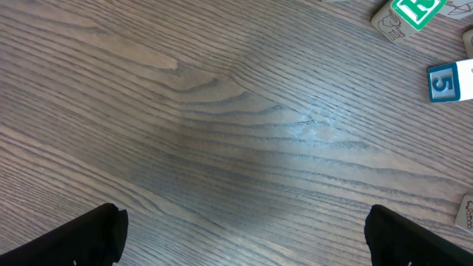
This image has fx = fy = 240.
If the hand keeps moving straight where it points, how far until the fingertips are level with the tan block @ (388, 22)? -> 5.6 inches
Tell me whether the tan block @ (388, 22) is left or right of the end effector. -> right
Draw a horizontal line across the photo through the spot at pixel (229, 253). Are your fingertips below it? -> no
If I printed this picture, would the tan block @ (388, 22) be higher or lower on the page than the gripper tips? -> higher
